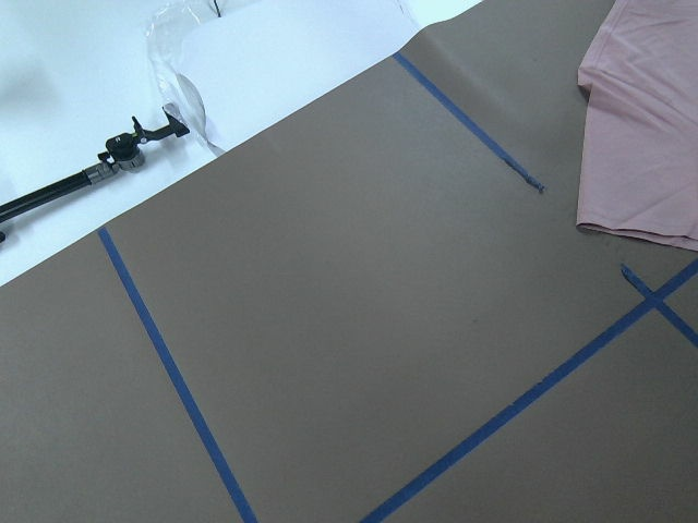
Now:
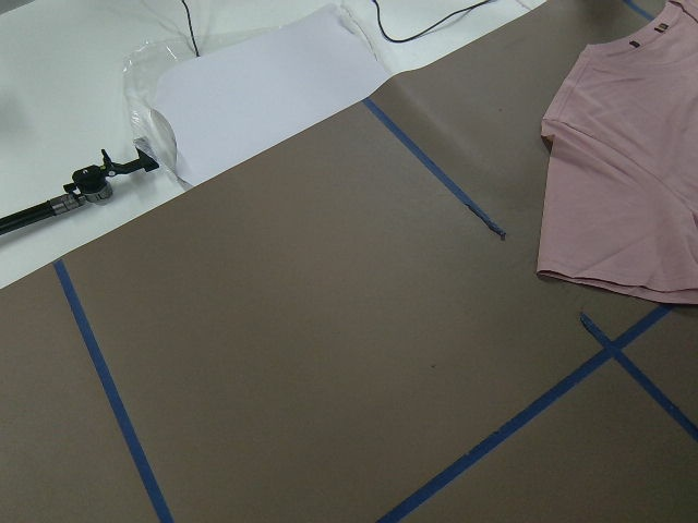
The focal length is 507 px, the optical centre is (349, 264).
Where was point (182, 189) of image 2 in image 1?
[213, 154]
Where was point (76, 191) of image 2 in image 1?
[110, 159]
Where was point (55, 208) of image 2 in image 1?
[90, 177]
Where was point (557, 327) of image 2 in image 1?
[598, 279]
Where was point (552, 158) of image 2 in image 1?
[589, 108]
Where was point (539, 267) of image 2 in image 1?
[579, 220]
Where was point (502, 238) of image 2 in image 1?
[540, 191]
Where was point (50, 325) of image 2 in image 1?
[100, 290]
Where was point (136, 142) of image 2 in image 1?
[166, 107]
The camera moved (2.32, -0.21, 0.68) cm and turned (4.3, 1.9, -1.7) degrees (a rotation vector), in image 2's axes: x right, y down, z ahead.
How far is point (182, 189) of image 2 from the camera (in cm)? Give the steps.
Same point in image 1: (213, 154)
Lens distortion: small
With the camera's turn undone = (213, 154) rotated by (-4.3, -1.9, 1.7) degrees = (200, 188)
Shift in x = 200 - 182 = 18 px
Pixels from centre = 200 - 349 = -149 px
Depth = (focal length * move right - pixels from centre * move ahead) / shift = (507 * 2.32 - (-149) * 0.68) / 18 = (1176.24 - (-101.32)) / 18 = 1277.56 / 18 = 71.0 cm
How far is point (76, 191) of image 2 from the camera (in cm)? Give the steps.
Same point in image 1: (110, 159)
Lens distortion: small
With the camera's turn undone = (110, 159) rotated by (-4.3, -1.9, 1.7) degrees = (95, 190)
Shift in x = 95 - 76 = 19 px
Pixels from centre = 95 - 349 = -254 px
Depth = (focal length * move right - pixels from centre * move ahead) / shift = (507 * 2.32 - (-254) * 0.68) / 19 = (1176.24 - (-172.72)) / 19 = 1348.96 / 19 = 71.0 cm
